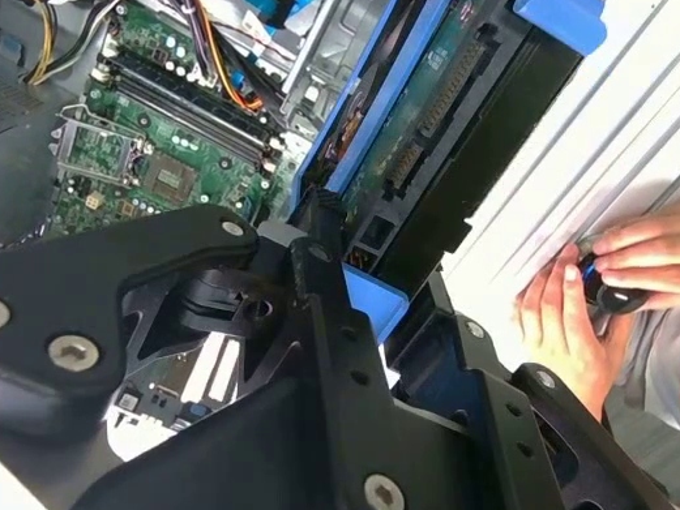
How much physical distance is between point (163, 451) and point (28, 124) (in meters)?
0.393

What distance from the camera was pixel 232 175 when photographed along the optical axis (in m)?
0.456

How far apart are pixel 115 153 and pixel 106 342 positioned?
1.404 feet

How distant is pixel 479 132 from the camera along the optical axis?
0.113 m

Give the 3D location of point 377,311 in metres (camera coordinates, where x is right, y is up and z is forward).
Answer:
(0.009, -0.014, 0.128)

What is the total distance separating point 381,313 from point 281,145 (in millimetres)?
324

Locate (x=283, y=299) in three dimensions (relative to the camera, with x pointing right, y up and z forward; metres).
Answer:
(-0.012, -0.010, 0.111)

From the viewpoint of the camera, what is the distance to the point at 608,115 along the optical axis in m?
0.434

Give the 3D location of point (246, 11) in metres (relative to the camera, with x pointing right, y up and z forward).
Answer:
(-0.074, 0.191, 0.409)

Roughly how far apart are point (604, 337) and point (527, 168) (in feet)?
0.582

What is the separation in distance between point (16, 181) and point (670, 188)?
55.1cm

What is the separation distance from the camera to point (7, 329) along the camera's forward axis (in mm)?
62

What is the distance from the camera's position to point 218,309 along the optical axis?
109 millimetres

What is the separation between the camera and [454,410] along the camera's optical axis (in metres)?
0.102

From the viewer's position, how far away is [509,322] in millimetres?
537

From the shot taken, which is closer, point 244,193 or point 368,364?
point 368,364

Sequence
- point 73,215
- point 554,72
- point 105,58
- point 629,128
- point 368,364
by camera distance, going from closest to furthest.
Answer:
point 368,364, point 554,72, point 105,58, point 629,128, point 73,215

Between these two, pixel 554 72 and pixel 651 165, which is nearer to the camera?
pixel 554 72

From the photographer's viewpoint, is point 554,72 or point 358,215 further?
point 358,215

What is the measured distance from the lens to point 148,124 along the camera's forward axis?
1.430 ft

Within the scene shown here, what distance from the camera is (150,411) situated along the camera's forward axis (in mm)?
427

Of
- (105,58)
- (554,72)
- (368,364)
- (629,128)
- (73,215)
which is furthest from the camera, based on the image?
(73,215)

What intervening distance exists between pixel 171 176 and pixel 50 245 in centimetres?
40.1
